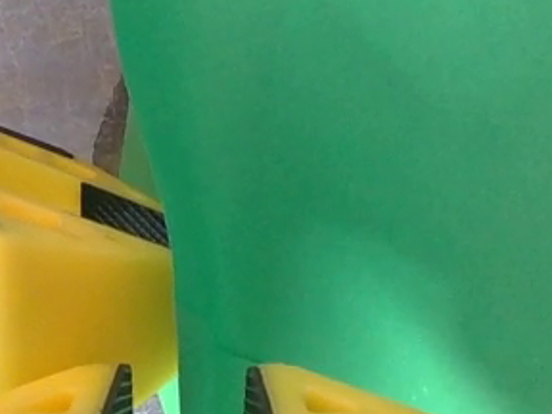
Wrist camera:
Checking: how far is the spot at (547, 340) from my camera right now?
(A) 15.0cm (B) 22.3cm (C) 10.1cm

(C) 10.1cm

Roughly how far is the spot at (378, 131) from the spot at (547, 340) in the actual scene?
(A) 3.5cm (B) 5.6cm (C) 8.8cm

(A) 3.5cm

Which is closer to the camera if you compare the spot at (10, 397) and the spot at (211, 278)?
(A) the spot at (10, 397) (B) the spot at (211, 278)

(A) the spot at (10, 397)

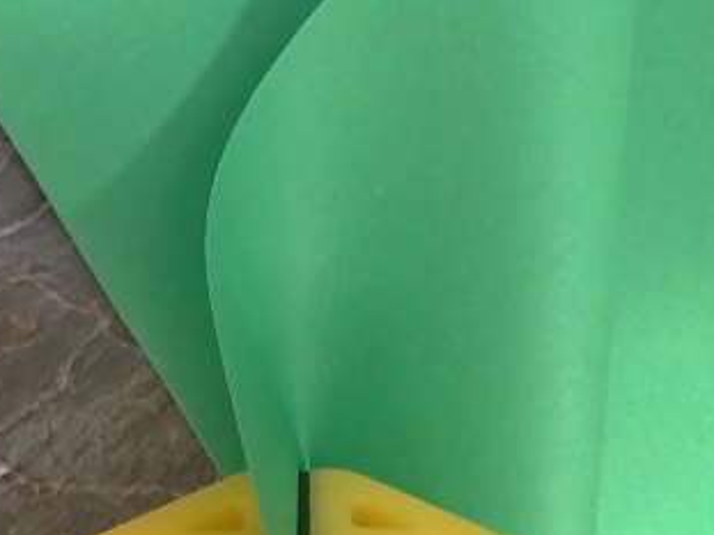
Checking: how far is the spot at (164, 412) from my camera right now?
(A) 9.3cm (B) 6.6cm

(A) 9.3cm

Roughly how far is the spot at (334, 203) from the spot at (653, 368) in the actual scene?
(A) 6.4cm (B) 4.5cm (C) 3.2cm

(B) 4.5cm

